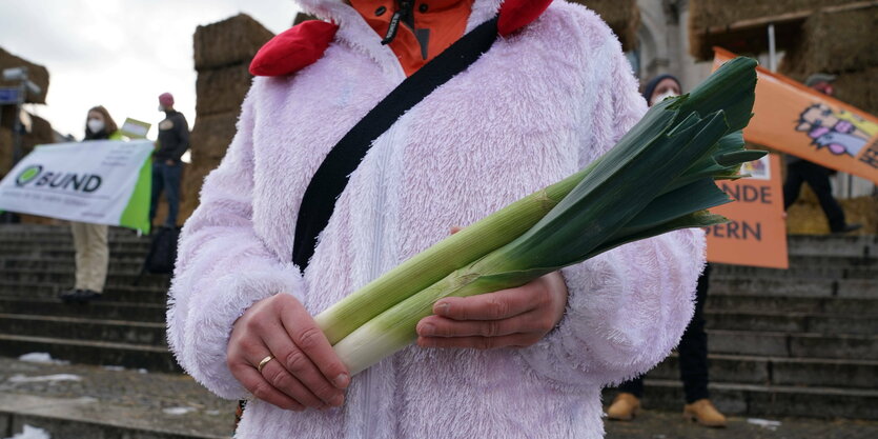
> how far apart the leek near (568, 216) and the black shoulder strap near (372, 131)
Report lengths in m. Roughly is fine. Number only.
0.25
